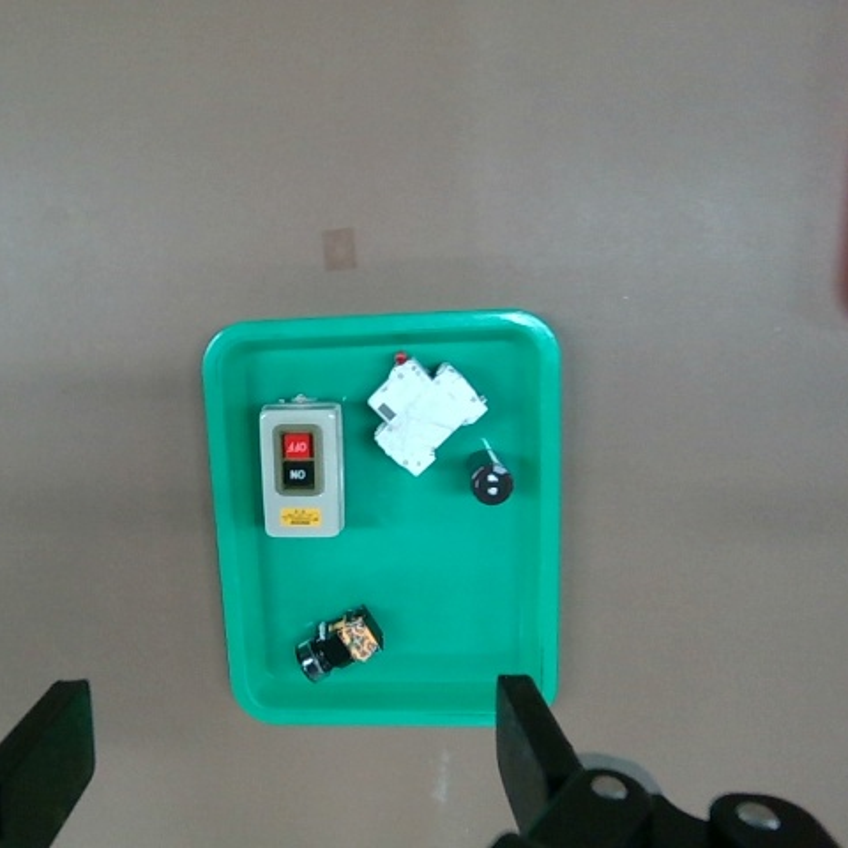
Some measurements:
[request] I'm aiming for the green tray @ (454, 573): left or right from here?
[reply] right
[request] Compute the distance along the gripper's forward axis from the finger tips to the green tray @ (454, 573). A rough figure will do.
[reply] 15 inches
